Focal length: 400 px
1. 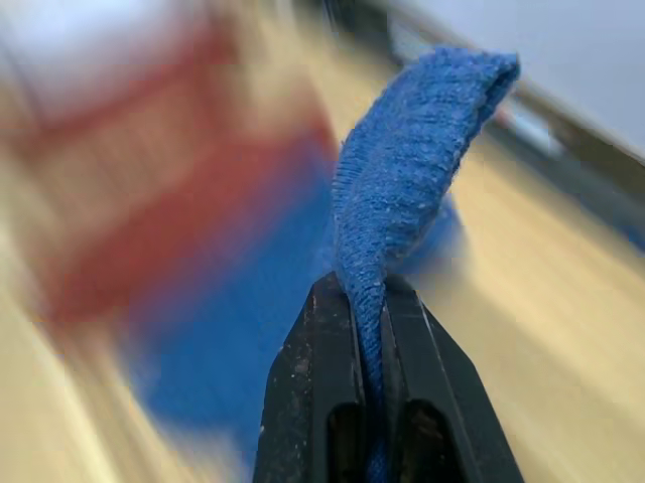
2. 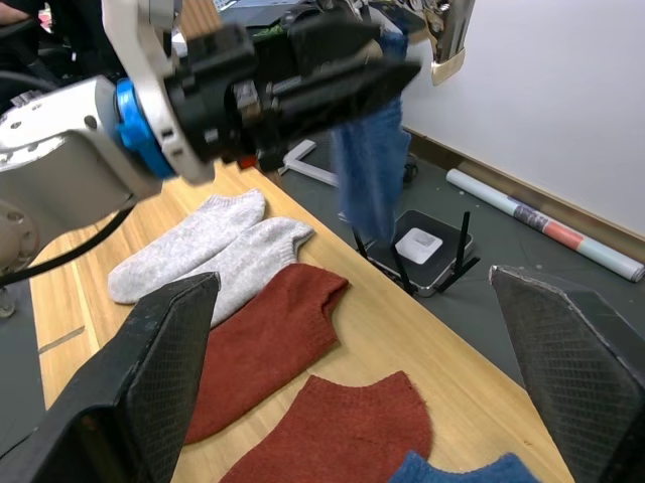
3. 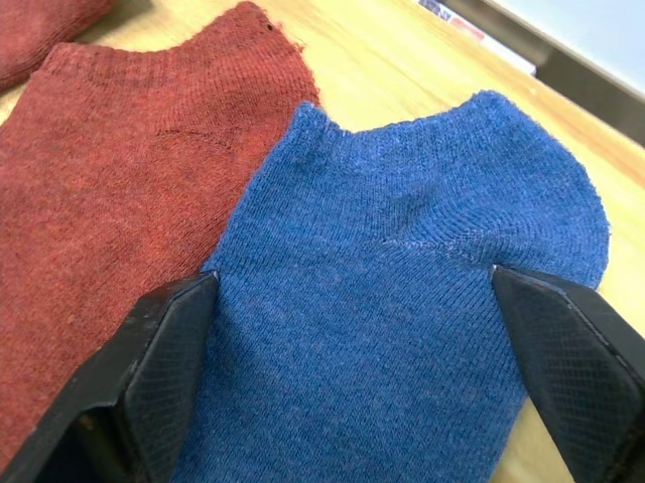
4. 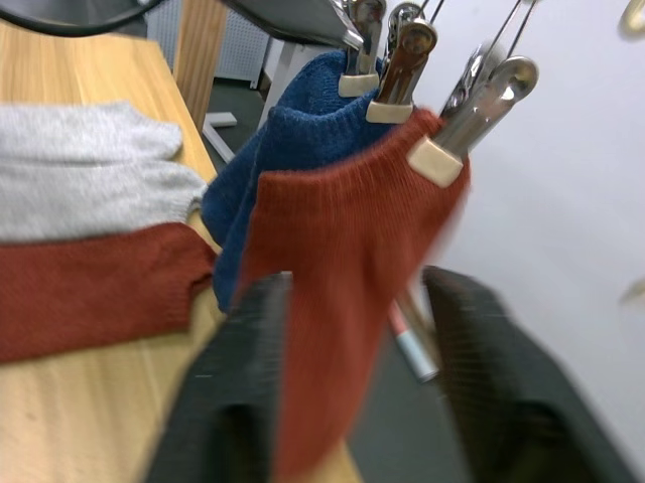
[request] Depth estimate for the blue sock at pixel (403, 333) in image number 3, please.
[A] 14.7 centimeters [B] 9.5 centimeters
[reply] B
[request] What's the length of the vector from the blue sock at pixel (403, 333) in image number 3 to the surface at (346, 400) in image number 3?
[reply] 2.1 centimeters
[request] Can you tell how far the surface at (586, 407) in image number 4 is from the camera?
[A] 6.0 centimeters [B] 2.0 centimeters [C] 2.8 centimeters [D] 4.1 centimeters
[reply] A
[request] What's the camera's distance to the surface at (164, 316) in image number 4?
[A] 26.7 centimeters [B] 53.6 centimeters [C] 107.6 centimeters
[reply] A
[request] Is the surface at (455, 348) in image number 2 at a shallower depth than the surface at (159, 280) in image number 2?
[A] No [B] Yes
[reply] B
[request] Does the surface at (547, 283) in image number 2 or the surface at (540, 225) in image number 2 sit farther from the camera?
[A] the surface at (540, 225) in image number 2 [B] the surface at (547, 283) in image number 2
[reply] A
